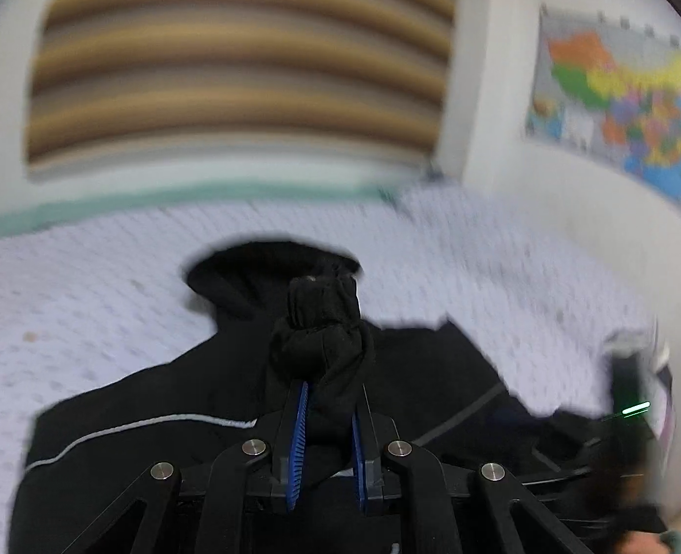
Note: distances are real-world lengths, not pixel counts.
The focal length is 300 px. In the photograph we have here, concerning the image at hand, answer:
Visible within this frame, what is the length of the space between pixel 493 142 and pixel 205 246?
1079 millimetres

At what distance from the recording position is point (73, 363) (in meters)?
0.279

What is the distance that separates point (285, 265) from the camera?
49.3cm

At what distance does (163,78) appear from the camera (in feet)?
1.890

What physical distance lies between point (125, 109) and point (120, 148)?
0.369ft

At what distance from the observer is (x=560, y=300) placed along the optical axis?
614mm

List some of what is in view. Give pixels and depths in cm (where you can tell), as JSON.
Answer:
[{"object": "striped brown headboard", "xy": [238, 71], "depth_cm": 66.5}, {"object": "colourful map", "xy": [632, 119]}]

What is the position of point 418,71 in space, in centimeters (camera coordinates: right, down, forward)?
(28.7, -75.8, 90.1)

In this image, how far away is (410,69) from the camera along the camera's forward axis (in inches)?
34.77

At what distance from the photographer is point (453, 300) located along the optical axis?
61.8 cm

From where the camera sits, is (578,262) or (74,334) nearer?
(74,334)

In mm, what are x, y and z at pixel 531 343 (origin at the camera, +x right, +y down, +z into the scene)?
(394, 126, 522)

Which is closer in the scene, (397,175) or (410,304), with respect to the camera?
(410,304)

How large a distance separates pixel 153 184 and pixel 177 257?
1.161 ft

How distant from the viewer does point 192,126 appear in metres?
0.687

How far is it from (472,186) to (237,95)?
0.889m

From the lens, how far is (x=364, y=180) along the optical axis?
1.076 metres

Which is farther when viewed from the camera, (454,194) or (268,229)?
(454,194)
